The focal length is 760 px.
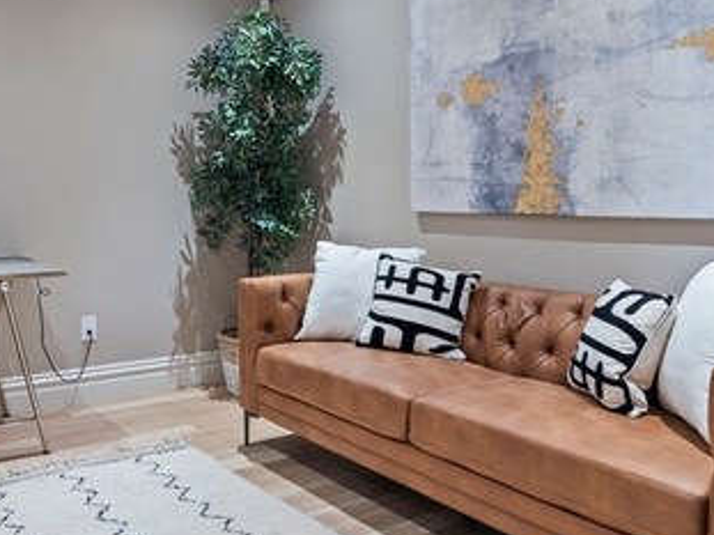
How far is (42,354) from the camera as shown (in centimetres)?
375

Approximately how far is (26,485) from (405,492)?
4.62ft

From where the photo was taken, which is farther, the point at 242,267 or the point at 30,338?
the point at 242,267

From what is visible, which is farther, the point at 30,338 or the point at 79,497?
the point at 30,338

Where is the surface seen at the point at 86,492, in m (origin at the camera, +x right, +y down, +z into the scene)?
(-1.00, 0.82, 2.75)

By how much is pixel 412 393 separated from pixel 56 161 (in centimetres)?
226

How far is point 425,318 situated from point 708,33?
1.37 metres

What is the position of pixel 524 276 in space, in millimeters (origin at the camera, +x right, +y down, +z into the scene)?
(647, 26, 3222)

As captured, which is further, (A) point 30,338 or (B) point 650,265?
(A) point 30,338

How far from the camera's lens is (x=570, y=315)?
9.35 feet

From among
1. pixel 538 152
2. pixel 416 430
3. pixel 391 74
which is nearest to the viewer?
pixel 416 430

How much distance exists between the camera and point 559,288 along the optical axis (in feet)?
10.2

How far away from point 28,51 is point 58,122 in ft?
1.28

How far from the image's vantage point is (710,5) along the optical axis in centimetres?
256

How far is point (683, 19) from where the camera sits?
2621 millimetres

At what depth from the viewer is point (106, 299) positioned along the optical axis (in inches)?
156

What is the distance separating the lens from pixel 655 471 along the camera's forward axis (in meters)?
1.99

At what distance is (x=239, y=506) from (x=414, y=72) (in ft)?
6.61

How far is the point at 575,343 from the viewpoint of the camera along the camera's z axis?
2.80 meters

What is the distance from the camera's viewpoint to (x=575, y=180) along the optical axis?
2.97 meters

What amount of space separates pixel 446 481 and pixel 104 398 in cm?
219

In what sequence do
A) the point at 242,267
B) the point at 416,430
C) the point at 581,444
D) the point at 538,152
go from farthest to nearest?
the point at 242,267 → the point at 538,152 → the point at 416,430 → the point at 581,444

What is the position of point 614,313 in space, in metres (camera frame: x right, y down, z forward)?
(0.77, 0.13, 2.55)
